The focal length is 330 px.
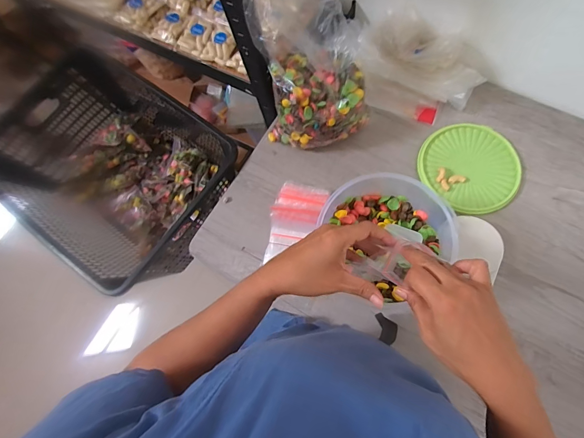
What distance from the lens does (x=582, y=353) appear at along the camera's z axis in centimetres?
55.8

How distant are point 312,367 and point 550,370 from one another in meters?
0.547

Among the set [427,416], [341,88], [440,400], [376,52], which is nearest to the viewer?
[427,416]

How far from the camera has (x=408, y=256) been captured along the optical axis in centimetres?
34.7

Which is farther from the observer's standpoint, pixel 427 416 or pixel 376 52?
pixel 376 52

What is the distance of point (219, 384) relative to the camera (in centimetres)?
25.1

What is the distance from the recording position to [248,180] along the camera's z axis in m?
0.747

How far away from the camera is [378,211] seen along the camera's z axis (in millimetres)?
576

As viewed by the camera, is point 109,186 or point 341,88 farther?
point 109,186

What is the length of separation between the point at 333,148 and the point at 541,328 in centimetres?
53.4

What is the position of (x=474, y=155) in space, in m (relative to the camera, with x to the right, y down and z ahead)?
(0.396, -0.138, 0.692)

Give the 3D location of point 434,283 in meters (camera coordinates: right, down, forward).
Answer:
(0.133, 0.060, 0.299)

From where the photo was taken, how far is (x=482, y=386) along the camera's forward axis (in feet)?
0.895

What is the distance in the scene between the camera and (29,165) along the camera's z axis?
935 millimetres

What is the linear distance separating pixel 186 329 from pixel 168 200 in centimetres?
63.5

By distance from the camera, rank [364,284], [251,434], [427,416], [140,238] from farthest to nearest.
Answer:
[140,238] > [364,284] > [427,416] > [251,434]

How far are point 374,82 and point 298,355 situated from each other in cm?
63.9

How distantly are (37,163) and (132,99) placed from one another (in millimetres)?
305

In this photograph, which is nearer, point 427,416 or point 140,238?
point 427,416

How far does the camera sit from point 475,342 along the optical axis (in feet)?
0.905

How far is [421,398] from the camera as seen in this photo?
0.264 meters

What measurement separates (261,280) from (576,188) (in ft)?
2.261

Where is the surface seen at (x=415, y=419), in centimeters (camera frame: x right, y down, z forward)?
(9.2, 14.8, 23.9)
